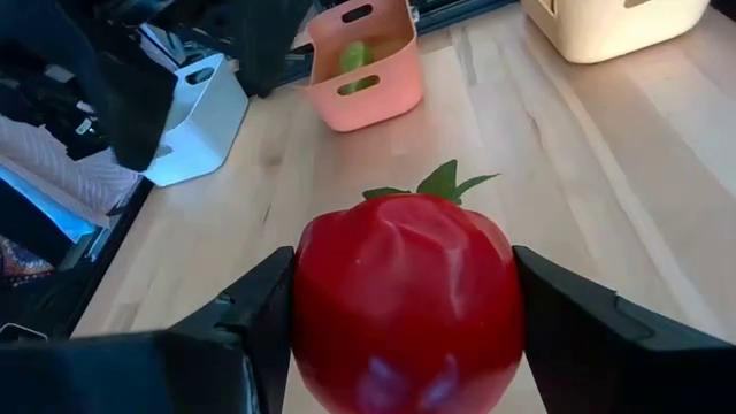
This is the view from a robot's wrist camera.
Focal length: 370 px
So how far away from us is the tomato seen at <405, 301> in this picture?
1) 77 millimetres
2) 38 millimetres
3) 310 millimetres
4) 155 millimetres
1) 77 millimetres
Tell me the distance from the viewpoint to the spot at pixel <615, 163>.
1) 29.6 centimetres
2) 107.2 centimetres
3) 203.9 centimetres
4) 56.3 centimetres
1) 29.6 centimetres
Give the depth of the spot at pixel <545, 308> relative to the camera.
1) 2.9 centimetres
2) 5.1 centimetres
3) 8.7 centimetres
3) 8.7 centimetres
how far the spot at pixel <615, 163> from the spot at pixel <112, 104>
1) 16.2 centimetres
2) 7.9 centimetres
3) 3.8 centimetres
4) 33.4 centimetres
4) 33.4 centimetres
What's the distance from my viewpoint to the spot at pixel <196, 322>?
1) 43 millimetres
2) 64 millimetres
2) 64 millimetres
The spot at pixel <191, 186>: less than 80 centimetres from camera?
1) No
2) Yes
2) Yes
